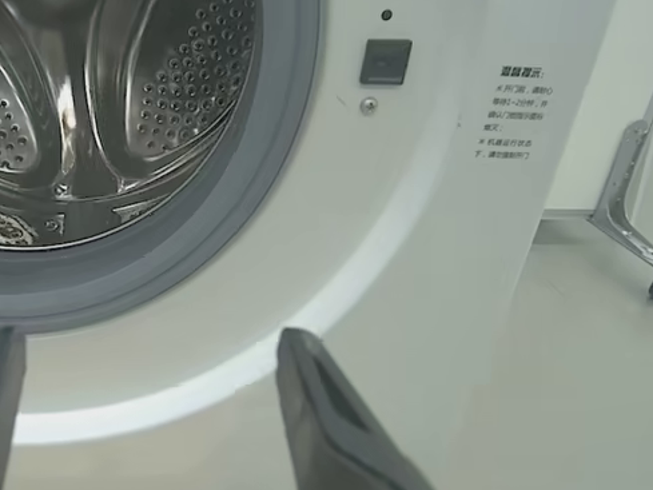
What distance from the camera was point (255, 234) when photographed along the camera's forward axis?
37.0 cm

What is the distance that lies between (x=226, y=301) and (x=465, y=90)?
0.169 metres

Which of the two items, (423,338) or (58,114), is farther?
(58,114)

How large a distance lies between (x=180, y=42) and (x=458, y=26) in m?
0.378

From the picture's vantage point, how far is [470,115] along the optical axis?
1.121 ft

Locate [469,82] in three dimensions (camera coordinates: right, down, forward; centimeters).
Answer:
(6.3, -7.6, 33.4)

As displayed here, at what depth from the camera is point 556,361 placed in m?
0.971

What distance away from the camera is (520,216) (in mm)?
380

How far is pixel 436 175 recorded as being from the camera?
355 mm

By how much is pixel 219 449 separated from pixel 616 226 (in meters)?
0.964

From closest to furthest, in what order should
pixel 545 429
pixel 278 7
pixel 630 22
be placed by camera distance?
pixel 278 7 → pixel 545 429 → pixel 630 22

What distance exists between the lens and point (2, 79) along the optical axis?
0.605 meters

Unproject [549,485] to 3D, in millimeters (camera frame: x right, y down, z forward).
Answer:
(224, 251, 762)

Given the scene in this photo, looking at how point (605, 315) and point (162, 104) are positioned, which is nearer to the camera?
point (162, 104)

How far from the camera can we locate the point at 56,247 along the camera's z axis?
37.7 centimetres

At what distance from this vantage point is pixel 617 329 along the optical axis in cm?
106.4

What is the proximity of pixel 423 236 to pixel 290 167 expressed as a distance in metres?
0.079

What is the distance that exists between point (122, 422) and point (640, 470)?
0.627 metres

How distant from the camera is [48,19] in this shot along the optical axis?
1.926 ft

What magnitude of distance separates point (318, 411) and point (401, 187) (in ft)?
0.926

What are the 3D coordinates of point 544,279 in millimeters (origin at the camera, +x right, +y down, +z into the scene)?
(330, 56, 1160)

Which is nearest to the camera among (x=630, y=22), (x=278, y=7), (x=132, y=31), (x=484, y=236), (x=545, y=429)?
(x=278, y=7)
